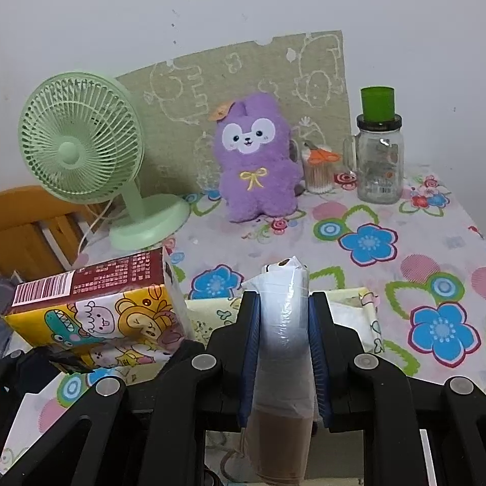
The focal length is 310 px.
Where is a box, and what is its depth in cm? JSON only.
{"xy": [120, 311], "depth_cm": 9.9}
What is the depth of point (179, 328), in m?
0.111
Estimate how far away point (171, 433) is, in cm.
5.1
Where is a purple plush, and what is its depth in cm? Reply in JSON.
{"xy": [258, 172], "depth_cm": 50.4}
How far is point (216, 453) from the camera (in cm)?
21.6
